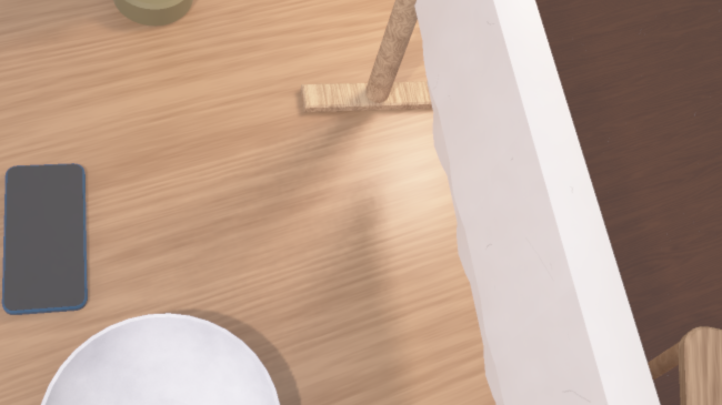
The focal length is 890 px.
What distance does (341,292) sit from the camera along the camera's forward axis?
0.852 m

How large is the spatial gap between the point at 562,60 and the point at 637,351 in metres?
1.778

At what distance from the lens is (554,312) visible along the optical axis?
0.529 m

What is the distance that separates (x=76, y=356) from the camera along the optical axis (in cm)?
71.8

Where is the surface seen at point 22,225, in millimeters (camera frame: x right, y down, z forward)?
(-311, 22, 814)

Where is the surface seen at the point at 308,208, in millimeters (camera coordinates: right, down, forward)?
(-53, 6, 888)

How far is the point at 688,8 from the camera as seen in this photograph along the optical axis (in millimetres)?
2350

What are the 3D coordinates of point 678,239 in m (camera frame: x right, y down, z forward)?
(0.707, 0.082, 2.001)

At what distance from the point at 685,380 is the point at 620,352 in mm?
926

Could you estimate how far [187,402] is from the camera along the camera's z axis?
0.771 m

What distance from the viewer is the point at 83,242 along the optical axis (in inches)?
32.20

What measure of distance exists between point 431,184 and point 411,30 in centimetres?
16.7

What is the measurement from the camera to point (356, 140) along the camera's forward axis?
3.070ft

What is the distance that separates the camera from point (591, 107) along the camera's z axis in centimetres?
213.2

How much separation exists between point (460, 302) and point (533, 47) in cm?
35.2

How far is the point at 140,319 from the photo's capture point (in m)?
0.740
